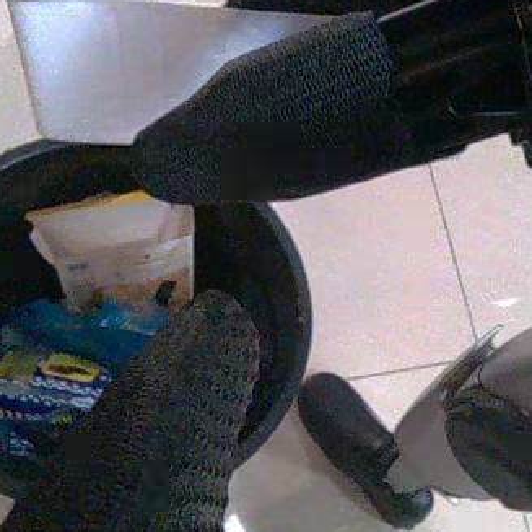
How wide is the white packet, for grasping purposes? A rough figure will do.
108 mm

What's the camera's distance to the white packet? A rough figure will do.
505 mm

